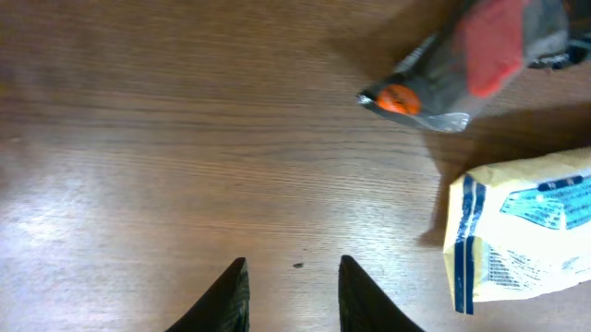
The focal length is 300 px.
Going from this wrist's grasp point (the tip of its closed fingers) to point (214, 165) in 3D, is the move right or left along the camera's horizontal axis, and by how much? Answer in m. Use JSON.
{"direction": "left", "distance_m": 0.052}

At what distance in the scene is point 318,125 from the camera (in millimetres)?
188

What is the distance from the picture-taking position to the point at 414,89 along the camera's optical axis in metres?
0.149

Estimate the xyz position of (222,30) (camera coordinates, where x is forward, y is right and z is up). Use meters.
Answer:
(0.156, -0.039, 0.071)

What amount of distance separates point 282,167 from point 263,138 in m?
0.024

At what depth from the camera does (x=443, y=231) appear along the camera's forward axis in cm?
24.5

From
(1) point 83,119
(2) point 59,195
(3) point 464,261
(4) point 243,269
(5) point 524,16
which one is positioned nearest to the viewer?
(4) point 243,269

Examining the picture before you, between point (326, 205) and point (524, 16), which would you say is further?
point (326, 205)

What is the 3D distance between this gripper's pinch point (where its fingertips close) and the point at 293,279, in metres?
0.172

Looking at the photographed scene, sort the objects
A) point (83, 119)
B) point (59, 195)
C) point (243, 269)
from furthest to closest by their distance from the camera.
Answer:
1. point (59, 195)
2. point (83, 119)
3. point (243, 269)

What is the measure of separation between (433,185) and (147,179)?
0.200 metres

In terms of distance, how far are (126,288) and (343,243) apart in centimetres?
17.9

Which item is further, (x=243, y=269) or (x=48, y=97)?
(x=48, y=97)

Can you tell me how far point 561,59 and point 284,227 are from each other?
195 millimetres

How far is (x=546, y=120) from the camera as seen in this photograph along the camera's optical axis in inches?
7.95

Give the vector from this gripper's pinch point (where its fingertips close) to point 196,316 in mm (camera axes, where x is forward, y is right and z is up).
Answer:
(-35, -19, 3)

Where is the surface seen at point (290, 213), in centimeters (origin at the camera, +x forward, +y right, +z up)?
(22.0, -0.5, -3.4)

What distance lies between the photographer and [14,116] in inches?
6.58

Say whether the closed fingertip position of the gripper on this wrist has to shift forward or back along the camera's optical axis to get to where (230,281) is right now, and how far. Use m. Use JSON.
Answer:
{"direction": "back", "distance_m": 0.020}

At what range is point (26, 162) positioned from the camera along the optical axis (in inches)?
7.13

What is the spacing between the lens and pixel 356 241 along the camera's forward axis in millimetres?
240

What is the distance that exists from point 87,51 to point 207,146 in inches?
3.09

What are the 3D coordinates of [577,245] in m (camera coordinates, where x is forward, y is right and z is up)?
(0.199, 0.188, -0.053)

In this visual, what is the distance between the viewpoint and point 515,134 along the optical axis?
0.205 metres

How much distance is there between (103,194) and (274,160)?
0.379 feet

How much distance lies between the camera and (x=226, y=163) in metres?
0.195

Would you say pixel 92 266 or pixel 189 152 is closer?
pixel 189 152
